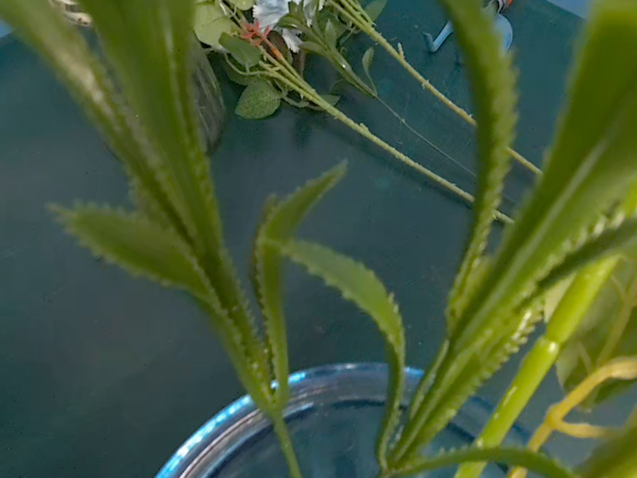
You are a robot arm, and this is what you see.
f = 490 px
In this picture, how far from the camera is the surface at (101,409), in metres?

Around 0.333 m

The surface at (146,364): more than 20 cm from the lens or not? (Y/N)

Y

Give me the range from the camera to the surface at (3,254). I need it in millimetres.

Around 402 mm

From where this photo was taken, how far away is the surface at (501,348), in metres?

Around 0.069 m

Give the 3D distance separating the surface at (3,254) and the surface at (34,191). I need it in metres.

Around 0.055 m

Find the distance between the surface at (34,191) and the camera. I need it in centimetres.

Around 43.2 cm

